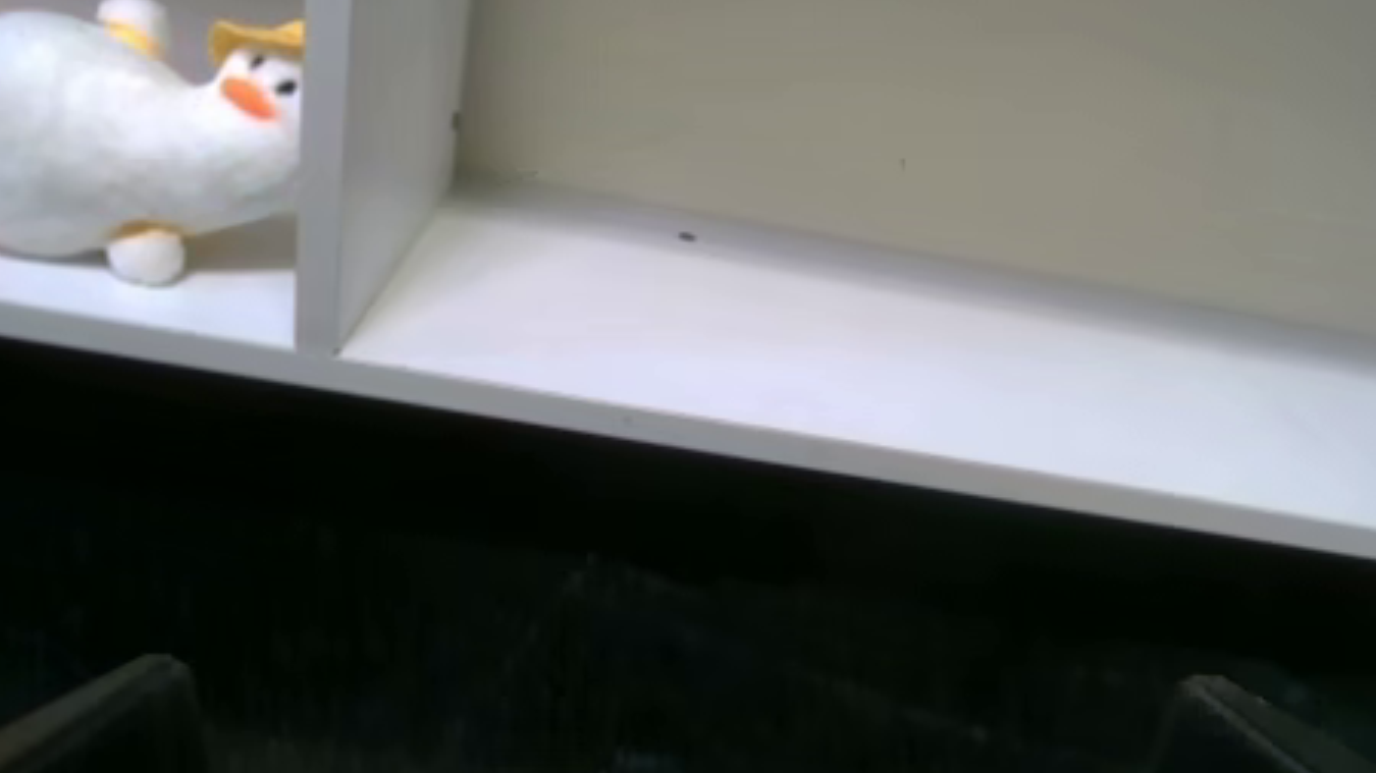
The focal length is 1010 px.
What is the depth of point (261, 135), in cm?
30.3
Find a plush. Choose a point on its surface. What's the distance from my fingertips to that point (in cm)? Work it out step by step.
Where the fingertips would meet: pixel (682, 683), depth ≈ 9.9 cm
Plush: pixel (90, 154), depth ≈ 29.7 cm
Ahead = object depth − fingertip depth = 29.7 − 9.9 = 19.8 cm
Right of the fingertips ≈ -17.6 cm
Down from the fingertips ≈ -9.7 cm
Straight-line distance = √(ahead² + right² + down²) = √(19.8² + (-17.6)² + (-9.7)²) = 28.2 cm
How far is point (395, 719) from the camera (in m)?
0.31
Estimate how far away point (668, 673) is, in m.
0.34
